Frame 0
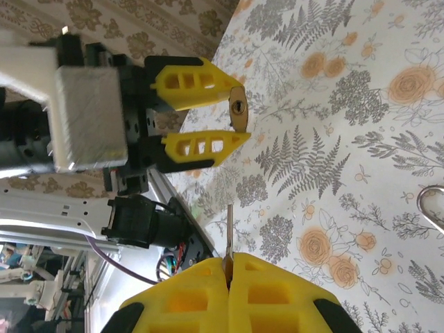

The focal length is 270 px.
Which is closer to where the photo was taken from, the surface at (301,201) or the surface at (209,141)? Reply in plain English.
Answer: The closer one is the surface at (209,141).
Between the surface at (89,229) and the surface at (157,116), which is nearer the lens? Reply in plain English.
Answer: Going with the surface at (89,229).
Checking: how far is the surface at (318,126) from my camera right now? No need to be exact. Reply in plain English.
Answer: Roughly 14 in from the viewpoint.
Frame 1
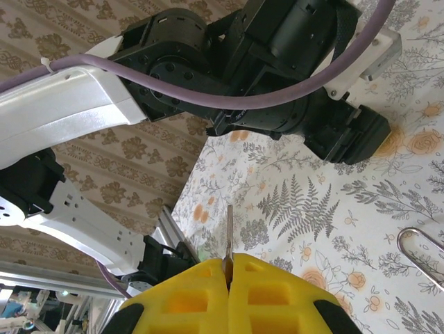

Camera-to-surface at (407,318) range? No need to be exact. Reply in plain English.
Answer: Maybe 9 in.
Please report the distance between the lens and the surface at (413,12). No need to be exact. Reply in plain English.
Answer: 14 in.
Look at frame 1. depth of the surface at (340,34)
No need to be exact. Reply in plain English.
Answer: It's 7 in away.
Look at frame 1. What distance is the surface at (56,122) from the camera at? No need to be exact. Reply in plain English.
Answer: It's 9 in away.
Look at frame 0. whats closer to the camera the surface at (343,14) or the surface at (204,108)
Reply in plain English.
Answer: The surface at (343,14), it seems.
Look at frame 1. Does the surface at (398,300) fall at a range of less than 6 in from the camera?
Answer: no
